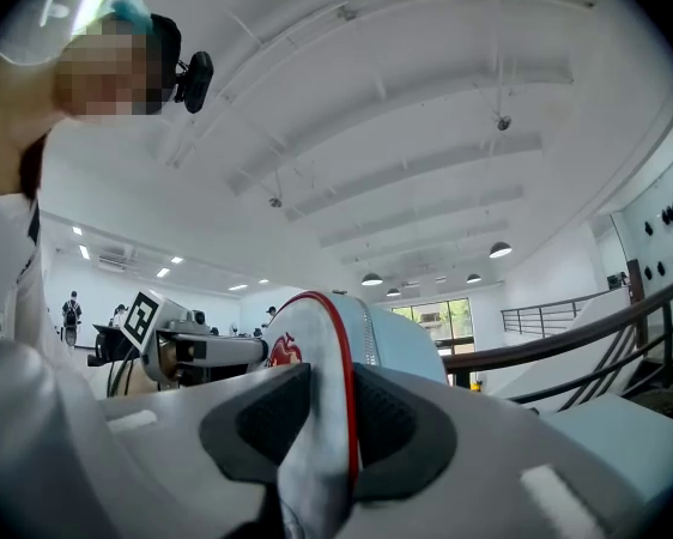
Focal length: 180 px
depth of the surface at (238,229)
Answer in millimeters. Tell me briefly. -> The distance from the camera to the surface at (238,229) is 3420 mm.
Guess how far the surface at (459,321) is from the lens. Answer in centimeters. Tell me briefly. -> The distance from the camera to the surface at (459,321) is 713.3 cm.
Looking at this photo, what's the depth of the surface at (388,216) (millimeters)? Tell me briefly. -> The camera is separated from the surface at (388,216) by 4650 mm.
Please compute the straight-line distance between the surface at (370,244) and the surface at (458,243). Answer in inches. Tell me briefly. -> Going straight from the surface at (370,244) to the surface at (458,243) covers 121.2 in.
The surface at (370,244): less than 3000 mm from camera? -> no
